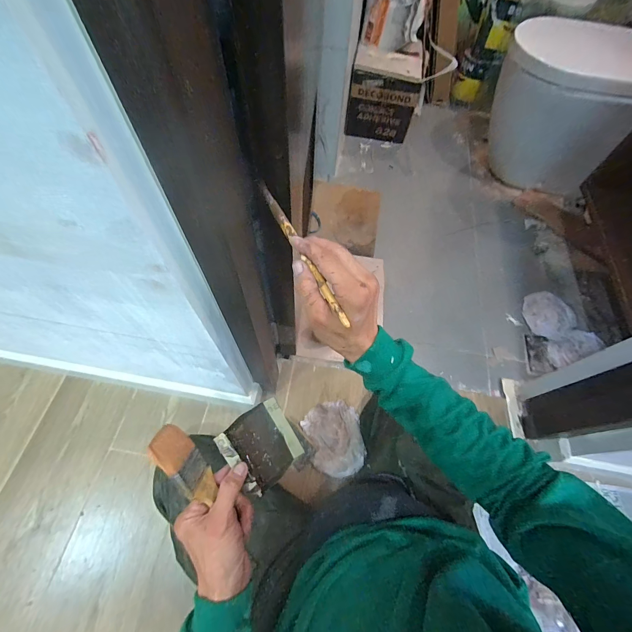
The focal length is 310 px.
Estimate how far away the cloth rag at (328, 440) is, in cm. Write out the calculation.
Opposite edges: (323, 403), (347, 477)
Physical span: about 19.9 cm
Span in the image = sqrt((347 - 323)^2 + (477 - 403)^2) = 78 px
Depth = focal length * physical span / span in the image = 310 * 19.9 / 78 = 79.1 cm
